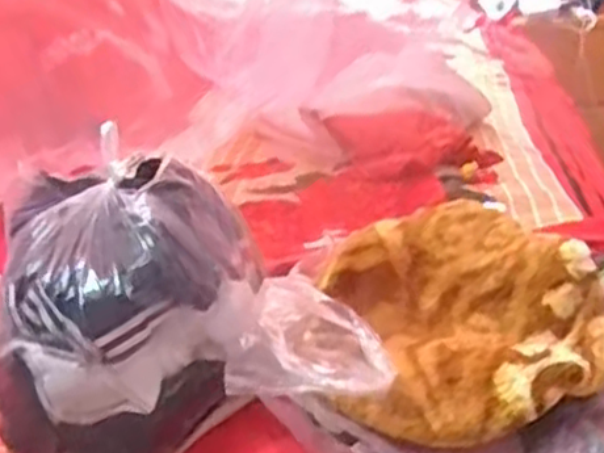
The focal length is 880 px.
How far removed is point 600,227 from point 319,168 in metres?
0.452

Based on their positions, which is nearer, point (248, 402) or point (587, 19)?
point (248, 402)

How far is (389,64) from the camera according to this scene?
1.419 m

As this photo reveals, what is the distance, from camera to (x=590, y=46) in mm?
2430

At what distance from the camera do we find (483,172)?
128.5cm

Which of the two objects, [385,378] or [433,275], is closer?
[385,378]

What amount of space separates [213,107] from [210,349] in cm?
102.5

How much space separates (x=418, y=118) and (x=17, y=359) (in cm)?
86.9

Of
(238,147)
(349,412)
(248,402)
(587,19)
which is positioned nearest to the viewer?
(349,412)

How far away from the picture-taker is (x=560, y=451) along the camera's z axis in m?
0.694

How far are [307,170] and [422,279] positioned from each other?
1.869 feet

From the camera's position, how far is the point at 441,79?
142.1 centimetres

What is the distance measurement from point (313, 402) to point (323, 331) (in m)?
0.081

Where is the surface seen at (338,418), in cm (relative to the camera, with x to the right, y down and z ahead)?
(2.8, 15.2, 70.2)

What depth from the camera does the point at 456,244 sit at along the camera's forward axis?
84.0 cm

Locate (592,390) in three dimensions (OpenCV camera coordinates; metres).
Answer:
(0.229, 0.130, 0.714)

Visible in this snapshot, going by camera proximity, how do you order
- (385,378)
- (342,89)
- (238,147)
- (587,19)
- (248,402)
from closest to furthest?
(385,378) → (248,402) → (342,89) → (238,147) → (587,19)

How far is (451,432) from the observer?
2.201ft

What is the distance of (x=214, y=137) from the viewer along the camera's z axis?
154.5cm

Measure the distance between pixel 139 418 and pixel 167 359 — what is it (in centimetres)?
5.3

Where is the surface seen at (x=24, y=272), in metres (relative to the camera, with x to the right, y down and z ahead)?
(-0.223, 0.037, 0.697)

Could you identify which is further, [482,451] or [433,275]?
[433,275]

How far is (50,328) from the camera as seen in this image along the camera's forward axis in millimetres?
672
